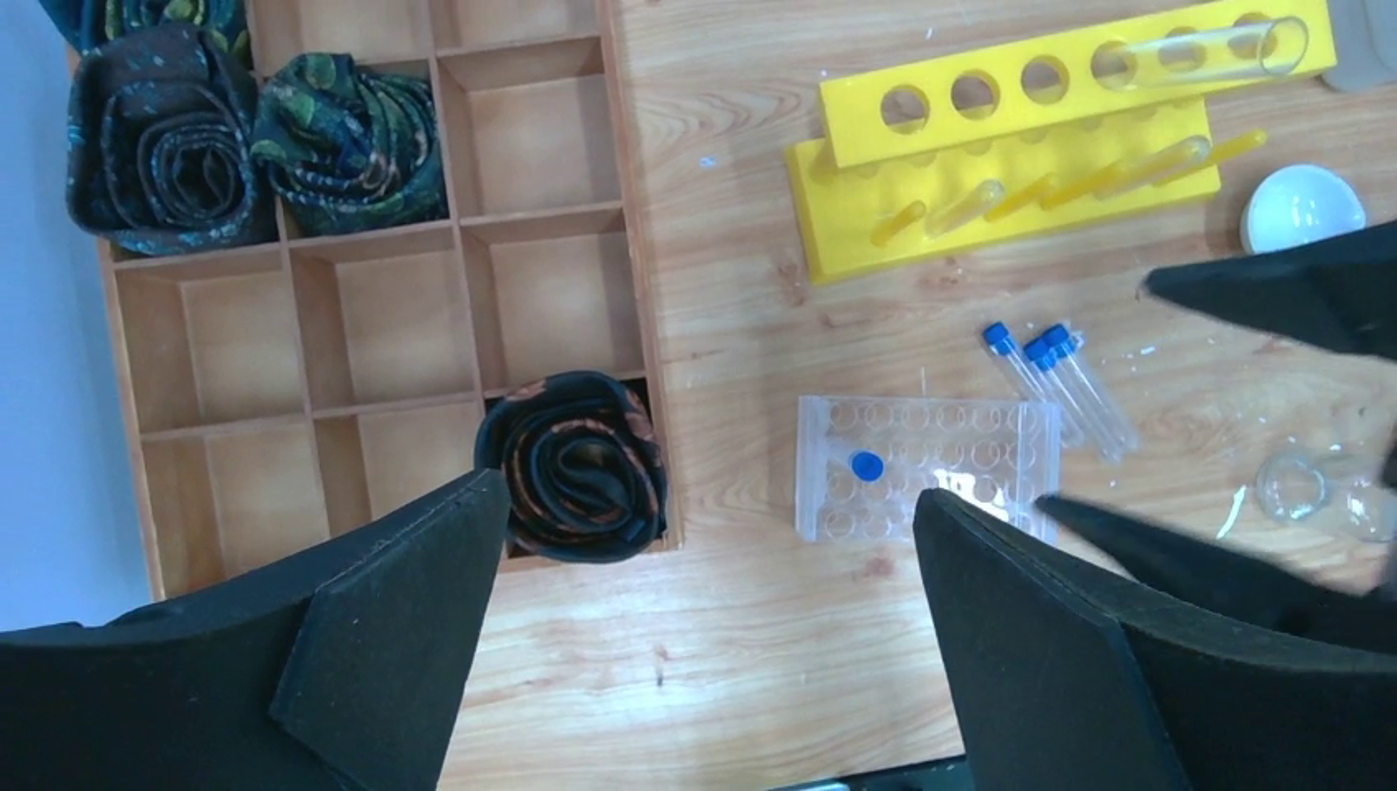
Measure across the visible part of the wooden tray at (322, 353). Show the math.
Real size ≈ 25.5 cm
Opposite edges: (110, 312), (627, 238)
Size in pixels = √((627 − 110)² + (312 − 238)²) = 522 px
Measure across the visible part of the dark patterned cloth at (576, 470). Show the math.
Real size ≈ 9.2 cm
Opposite edges: (534, 384), (621, 560)
Size in pixels = √((621 − 534)² + (560 − 384)²) = 196 px
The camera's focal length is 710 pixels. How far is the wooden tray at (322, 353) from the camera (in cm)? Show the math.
Distance from the camera = focal length × real size ÷ size in pixels = 710 × 25.5 ÷ 522 = 34.7 cm
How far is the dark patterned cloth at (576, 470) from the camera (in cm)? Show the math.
Distance from the camera = focal length × real size ÷ size in pixels = 710 × 9.2 ÷ 196 = 33.3 cm
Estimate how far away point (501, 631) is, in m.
0.397
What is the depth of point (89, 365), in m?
0.358
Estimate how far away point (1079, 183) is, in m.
0.349
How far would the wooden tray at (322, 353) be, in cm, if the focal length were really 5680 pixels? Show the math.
Distance from the camera = focal length × real size ÷ size in pixels = 5680 × 25.5 ÷ 522 = 277.5 cm
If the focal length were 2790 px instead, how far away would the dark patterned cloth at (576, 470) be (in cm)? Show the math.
Distance from the camera = focal length × real size ÷ size in pixels = 2790 × 9.2 ÷ 196 = 131.0 cm
